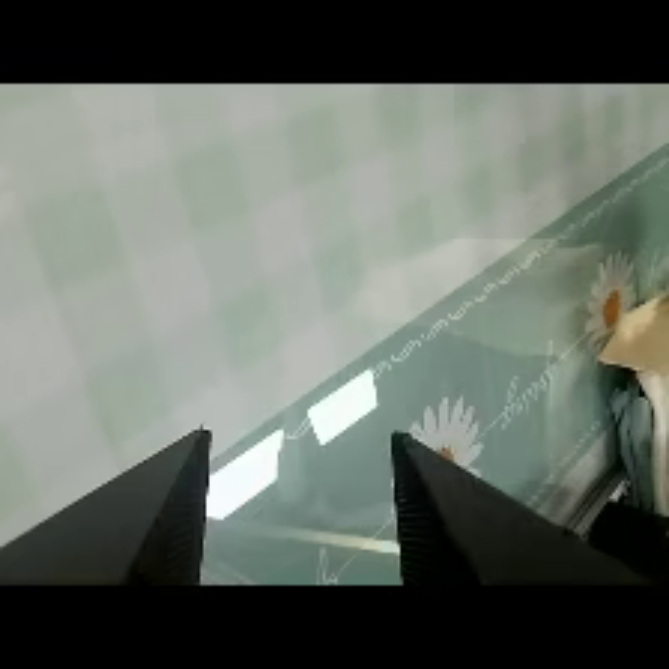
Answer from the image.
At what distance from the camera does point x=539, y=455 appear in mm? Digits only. 667
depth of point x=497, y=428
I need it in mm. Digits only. 607
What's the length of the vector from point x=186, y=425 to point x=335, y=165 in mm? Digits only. 175
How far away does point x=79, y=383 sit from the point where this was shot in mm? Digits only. 328
